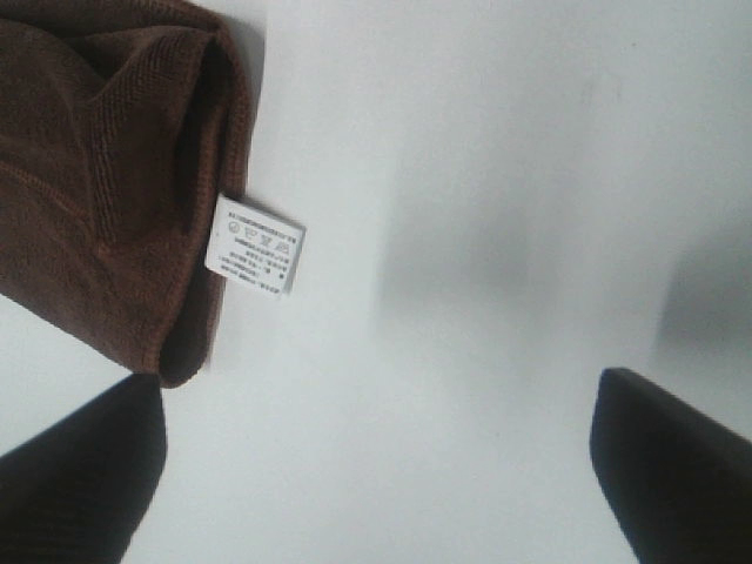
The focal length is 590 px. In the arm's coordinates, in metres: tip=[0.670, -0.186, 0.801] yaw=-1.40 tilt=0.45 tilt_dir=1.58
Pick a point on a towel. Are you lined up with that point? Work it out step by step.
Towel: at (126, 108)
Where the gripper would land: (455, 321)
Gap right in the image ~ -0.089 m
Gap up in the image ~ 0.057 m
Image right, in the arm's axes = (cos(yaw), sin(yaw)) = (cos(-1.40), sin(-1.40)) = (0.170, -0.985)
Image up, in the arm's axes = (-sin(yaw), cos(yaw)) = (0.985, 0.170)
Move = gap right * image right + gap up * image up = -0.089 * (0.170, -0.985) + 0.057 * (0.985, 0.170) = (0.041, 0.097) m
New position = tip + move = (0.670, -0.186) + (0.041, 0.097) = (0.711, -0.089) m
Distance to move = sqrt(0.041**2 + 0.097**2) = 0.105 m
Lined up (within 0.02 m)? 0.105 >= 0.02, so no
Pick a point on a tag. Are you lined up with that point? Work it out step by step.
Tag: at (254, 247)
Where the gripper would land: (455, 321)
Gap right in the image ~ -0.067 m
Gap up in the image ~ 0.015 m
Image right, in the arm's axes = (cos(yaw), sin(yaw)) = (cos(-1.40), sin(-1.40)) = (0.170, -0.985)
Image up, in the arm's axes = (-sin(yaw), cos(yaw)) = (0.985, 0.170)
Move = gap right * image right + gap up * image up = -0.067 * (0.170, -0.985) + 0.015 * (0.985, 0.170) = (0.003, 0.069) m
New position = tip + move = (0.670, -0.186) + (0.003, 0.069) = (0.673, -0.117) m
Distance to move = sqrt(0.003**2 + 0.069**2) = 0.069 m
Lined up (within 0.02 m)? 0.069 >= 0.02, so no
